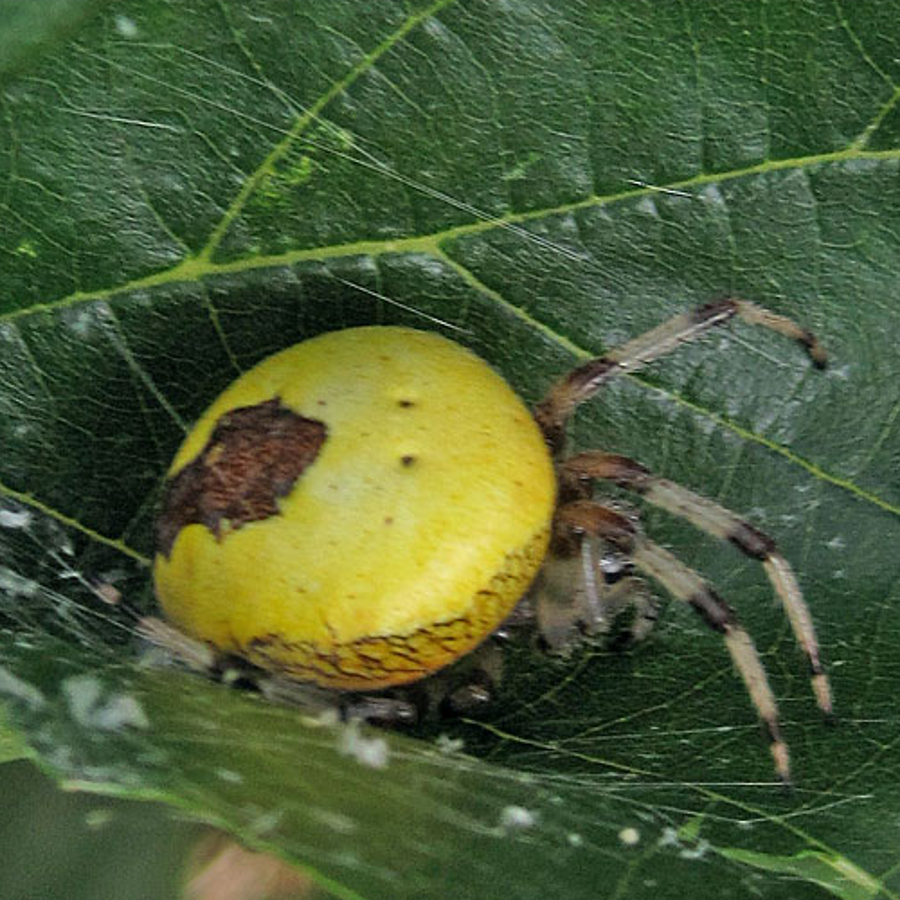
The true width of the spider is 1.1 cm.
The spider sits 5.9 cm from the camera.
